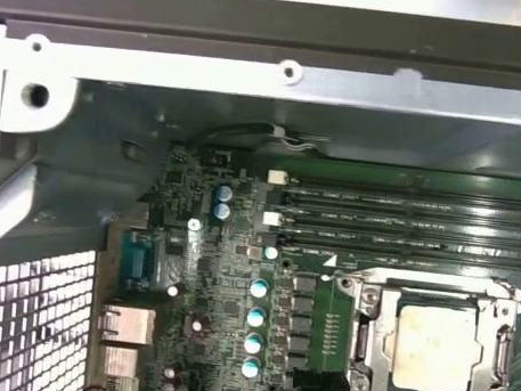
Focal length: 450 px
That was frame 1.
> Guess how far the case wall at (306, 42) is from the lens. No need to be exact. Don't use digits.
Nine centimetres.
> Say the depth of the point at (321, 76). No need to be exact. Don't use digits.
Nine centimetres.
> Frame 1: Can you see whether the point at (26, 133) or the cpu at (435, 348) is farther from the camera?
The cpu at (435, 348).
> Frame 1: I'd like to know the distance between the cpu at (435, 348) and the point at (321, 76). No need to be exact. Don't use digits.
Eighteen centimetres.
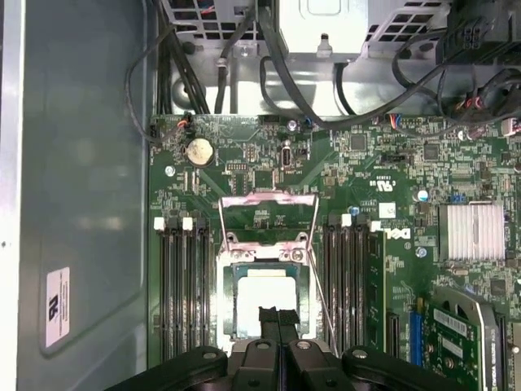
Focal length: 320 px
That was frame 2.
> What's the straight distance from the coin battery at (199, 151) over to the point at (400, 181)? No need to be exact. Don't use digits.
Sixteen centimetres.
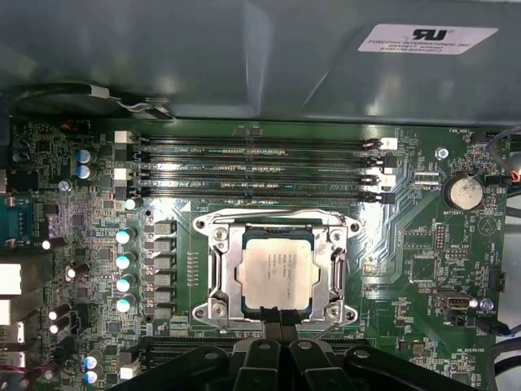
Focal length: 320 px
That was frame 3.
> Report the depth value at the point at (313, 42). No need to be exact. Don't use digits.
Nine centimetres.
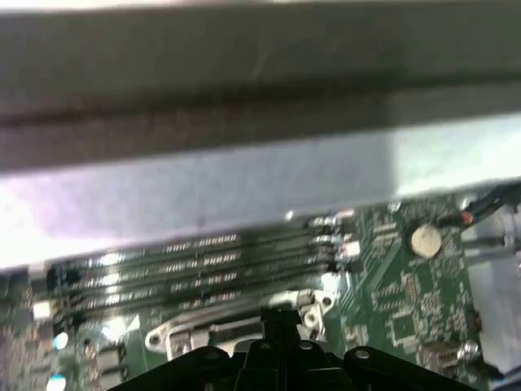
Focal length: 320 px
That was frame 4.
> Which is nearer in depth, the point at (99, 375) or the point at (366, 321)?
The point at (99, 375).
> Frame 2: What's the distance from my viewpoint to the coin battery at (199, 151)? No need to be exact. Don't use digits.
Twenty-five centimetres.
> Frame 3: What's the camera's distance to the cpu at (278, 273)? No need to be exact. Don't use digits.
Nineteen centimetres.
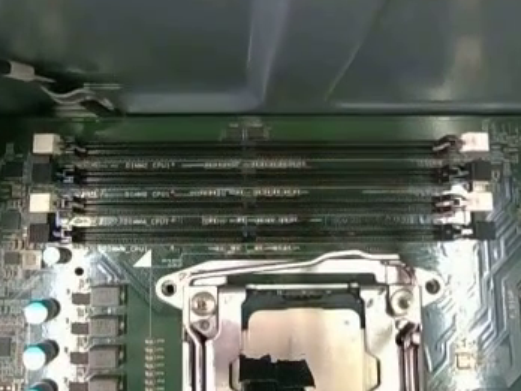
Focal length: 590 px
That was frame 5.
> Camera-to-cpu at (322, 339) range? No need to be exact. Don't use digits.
Twenty-one centimetres.
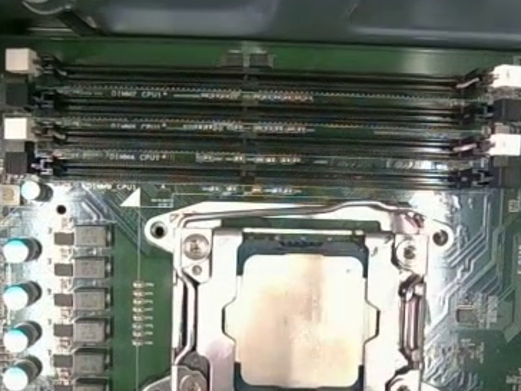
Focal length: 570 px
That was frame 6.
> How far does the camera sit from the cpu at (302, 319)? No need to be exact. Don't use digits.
Eighteen centimetres.
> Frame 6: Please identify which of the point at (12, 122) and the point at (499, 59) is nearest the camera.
The point at (12, 122).
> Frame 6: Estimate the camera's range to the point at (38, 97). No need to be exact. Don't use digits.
Eighteen centimetres.
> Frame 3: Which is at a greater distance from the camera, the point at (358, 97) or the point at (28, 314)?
The point at (28, 314).
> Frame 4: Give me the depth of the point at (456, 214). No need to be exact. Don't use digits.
Nineteen centimetres.
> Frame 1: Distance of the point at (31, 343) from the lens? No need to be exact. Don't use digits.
Sixteen centimetres.
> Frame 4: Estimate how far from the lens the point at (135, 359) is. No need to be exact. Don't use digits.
Sixteen centimetres.
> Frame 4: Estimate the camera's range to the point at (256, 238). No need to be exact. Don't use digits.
Eighteen centimetres.
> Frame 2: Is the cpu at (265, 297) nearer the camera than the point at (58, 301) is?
No.
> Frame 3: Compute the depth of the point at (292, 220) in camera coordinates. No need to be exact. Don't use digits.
Twenty centimetres.
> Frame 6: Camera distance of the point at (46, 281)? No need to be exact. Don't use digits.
Eighteen centimetres.
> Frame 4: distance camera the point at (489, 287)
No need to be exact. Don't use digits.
Twenty-two centimetres.
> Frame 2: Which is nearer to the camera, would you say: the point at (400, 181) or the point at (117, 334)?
The point at (117, 334).
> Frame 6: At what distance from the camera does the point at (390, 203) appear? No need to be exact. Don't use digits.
Nineteen centimetres.
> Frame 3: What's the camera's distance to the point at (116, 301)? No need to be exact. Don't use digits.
Twenty centimetres.
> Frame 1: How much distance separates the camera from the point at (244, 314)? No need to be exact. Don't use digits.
Twenty-four centimetres.
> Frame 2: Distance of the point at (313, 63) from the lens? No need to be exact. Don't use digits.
Twenty-seven centimetres.
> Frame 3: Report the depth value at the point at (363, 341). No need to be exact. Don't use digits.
Twenty centimetres.
